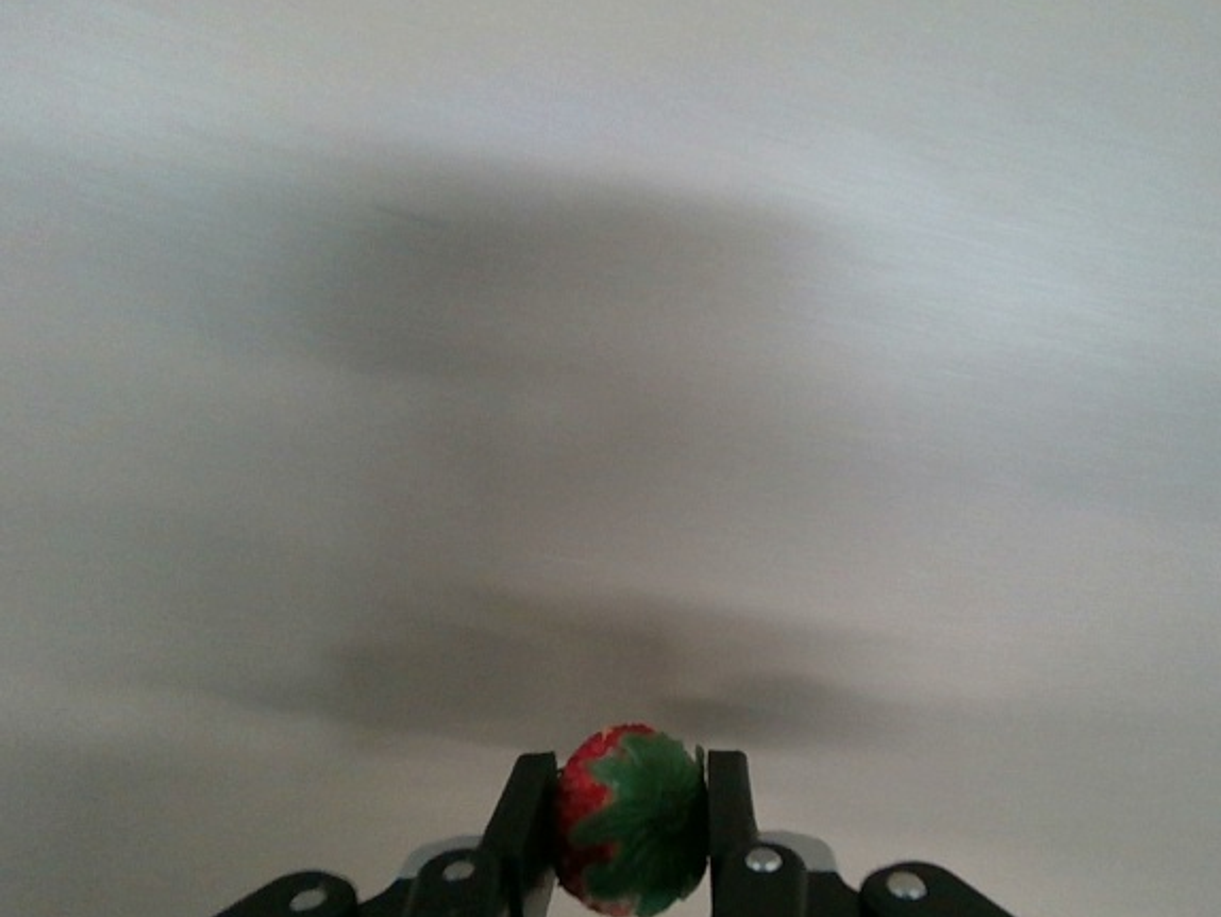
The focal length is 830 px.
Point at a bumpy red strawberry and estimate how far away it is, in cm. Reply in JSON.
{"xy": [630, 790], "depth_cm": 13.7}
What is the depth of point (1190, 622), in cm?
17.8
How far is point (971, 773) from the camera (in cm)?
19.1
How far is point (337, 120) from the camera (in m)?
0.15
